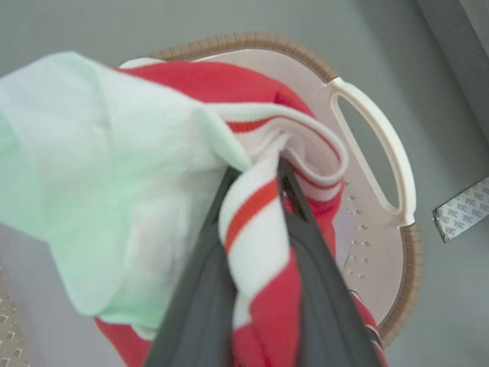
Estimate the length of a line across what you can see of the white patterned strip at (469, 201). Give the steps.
Real span ≈ 4.5 cm
Opposite edges: (462, 191), (481, 220)
Span in pixels = √((481 − 462)² + (220 − 191)²) = 35 px
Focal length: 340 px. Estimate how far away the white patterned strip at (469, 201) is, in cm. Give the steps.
Distance from the camera = focal length × real span / span in pixels = 340 × 4.5 / 35 = 43.7 cm
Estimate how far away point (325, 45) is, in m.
0.432
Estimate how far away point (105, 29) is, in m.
0.382
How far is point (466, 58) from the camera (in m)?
0.379
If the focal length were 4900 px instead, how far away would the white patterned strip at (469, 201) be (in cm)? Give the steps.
Distance from the camera = focal length × real span / span in pixels = 4900 × 4.5 / 35 = 630.0 cm
